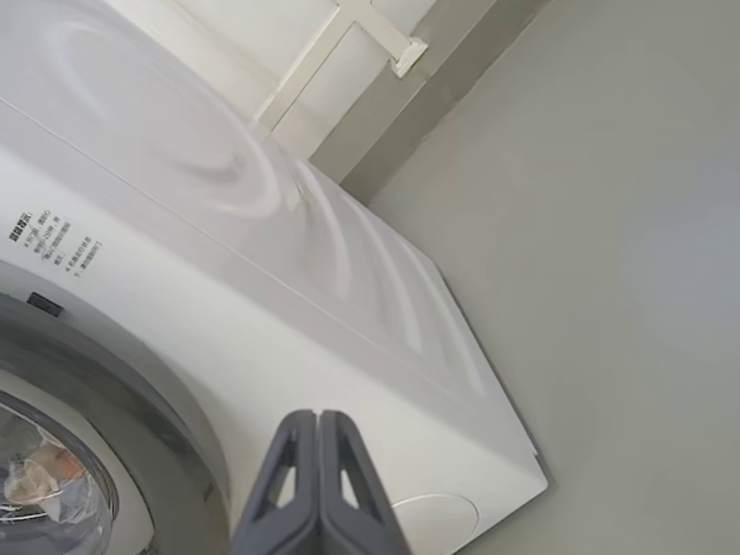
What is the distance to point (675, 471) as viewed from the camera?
0.46 meters

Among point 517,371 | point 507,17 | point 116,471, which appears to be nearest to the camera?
point 116,471

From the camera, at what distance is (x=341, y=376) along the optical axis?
0.41 meters

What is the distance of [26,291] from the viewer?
0.33 metres

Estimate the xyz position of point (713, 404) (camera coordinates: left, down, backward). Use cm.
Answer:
(-25.3, 9.5, -46.7)

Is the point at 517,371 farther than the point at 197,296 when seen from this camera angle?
Yes

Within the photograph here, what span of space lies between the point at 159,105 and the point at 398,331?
0.27 metres

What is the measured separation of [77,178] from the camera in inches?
12.81

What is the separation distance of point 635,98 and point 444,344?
1.249 feet

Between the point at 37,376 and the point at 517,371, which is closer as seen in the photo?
the point at 37,376

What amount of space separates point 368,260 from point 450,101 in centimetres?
53.1

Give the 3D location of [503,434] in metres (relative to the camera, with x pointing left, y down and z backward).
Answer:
(-0.112, 0.132, -0.512)

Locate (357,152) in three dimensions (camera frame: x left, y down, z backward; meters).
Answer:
(0.023, -0.211, -1.046)

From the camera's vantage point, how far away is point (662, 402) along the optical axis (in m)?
0.50

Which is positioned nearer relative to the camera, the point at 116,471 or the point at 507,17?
the point at 116,471

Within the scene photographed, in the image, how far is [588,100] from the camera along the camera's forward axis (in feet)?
2.59

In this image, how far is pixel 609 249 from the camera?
63.5cm

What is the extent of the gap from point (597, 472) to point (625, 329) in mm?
135

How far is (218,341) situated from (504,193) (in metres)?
0.54

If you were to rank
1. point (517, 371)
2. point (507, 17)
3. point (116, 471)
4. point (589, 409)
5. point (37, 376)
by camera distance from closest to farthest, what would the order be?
point (37, 376) → point (116, 471) → point (589, 409) → point (517, 371) → point (507, 17)

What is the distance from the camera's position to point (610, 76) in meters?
0.78

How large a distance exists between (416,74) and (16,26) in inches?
28.63

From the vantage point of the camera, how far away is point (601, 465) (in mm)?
507
